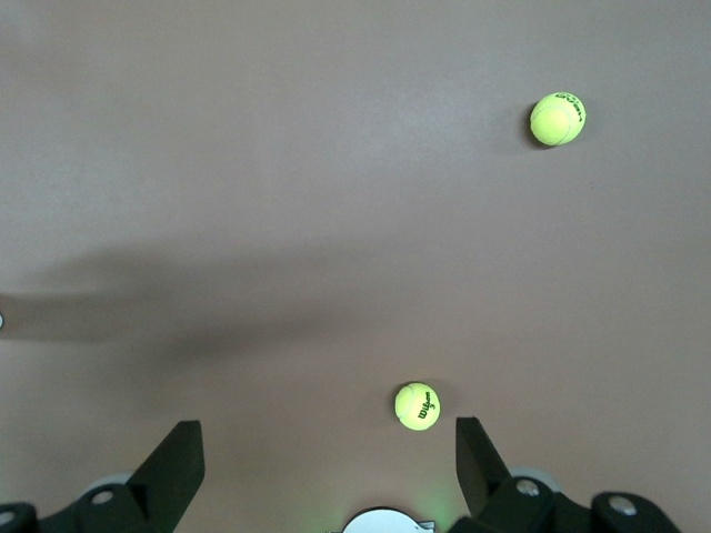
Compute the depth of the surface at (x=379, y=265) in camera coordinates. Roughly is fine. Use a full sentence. The surface at (x=379, y=265) appears at a camera distance of 65 cm.
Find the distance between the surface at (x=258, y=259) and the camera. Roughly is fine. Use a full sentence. Measured from the camera, the surface at (x=258, y=259) is 65 cm away.
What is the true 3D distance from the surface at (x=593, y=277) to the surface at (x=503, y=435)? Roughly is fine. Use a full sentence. The distance separating the surface at (x=593, y=277) and the surface at (x=503, y=435) is roughly 29 cm.
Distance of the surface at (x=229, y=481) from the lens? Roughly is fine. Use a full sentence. The depth at the surface at (x=229, y=481) is 73 cm.
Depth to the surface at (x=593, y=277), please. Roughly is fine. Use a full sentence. Seen from the camera, the surface at (x=593, y=277) lies at a depth of 65 cm.
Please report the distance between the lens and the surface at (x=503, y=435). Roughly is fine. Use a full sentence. The distance between the lens and the surface at (x=503, y=435) is 71 cm.
